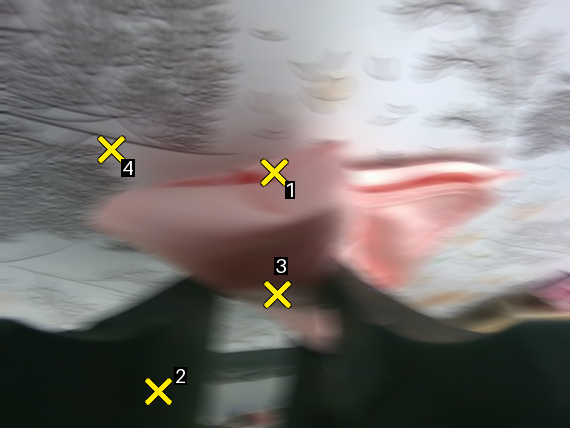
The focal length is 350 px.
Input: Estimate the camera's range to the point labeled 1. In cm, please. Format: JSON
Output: {"result_cm": 10.7}
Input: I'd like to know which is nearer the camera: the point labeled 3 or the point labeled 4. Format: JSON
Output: {"result": "point labeled 4"}
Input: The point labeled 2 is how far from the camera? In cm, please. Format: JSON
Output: {"result_cm": 6.7}
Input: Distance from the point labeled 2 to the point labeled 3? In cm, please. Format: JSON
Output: {"result_cm": 6.4}
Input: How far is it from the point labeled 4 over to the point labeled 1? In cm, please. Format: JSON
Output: {"result_cm": 4.6}
